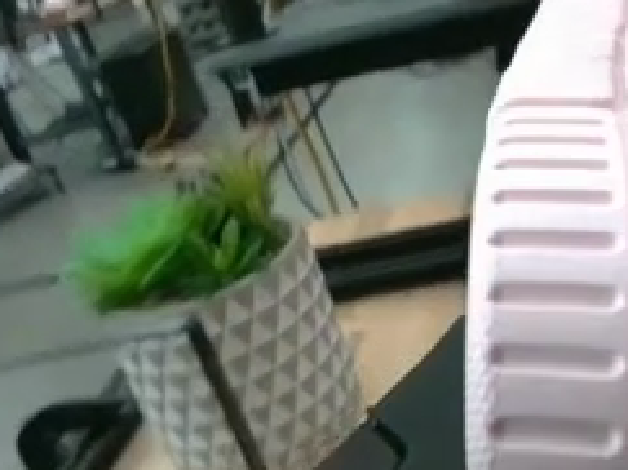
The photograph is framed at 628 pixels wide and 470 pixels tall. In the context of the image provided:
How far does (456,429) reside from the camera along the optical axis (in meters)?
0.073

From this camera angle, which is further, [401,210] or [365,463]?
[401,210]

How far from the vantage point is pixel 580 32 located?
3.48 inches

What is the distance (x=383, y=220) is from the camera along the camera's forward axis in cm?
80.3

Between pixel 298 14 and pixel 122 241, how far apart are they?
674 mm

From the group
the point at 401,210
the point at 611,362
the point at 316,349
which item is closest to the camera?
the point at 611,362

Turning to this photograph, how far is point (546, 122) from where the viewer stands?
7.6cm

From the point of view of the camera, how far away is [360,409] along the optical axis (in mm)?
555

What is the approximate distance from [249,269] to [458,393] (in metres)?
0.419

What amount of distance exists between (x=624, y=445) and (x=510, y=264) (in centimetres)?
1.7

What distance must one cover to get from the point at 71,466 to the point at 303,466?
170mm

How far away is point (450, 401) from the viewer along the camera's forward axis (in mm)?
79

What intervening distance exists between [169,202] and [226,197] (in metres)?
0.038

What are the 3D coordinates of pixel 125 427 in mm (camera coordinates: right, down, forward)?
(-127, 134, 620)

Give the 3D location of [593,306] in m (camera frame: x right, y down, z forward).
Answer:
(0.022, 0.006, 0.065)

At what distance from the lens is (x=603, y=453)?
0.201ft

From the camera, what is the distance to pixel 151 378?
50.5 centimetres

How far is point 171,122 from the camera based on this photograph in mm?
4386

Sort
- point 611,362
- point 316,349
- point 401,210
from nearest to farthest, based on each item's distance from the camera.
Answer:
point 611,362, point 316,349, point 401,210

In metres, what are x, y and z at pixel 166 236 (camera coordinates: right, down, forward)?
(-0.081, 0.000, 0.502)

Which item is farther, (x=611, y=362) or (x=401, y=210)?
(x=401, y=210)

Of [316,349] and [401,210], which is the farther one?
[401,210]

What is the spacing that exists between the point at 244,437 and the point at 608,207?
0.286m
